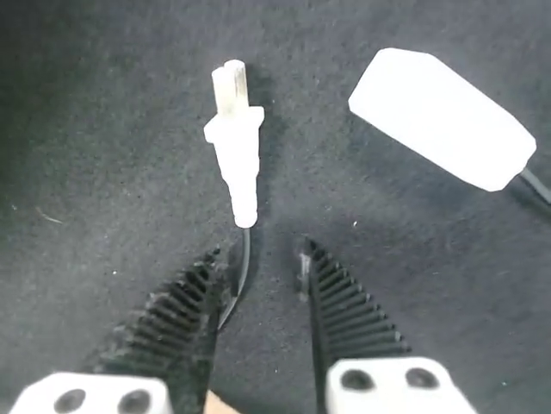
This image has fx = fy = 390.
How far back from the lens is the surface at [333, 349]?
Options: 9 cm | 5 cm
9 cm
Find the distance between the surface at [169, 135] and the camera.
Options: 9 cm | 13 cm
13 cm
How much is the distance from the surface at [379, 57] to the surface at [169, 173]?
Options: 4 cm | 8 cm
8 cm
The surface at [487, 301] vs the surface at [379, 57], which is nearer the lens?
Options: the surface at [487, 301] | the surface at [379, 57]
the surface at [379, 57]
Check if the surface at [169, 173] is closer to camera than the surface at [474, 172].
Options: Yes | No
No
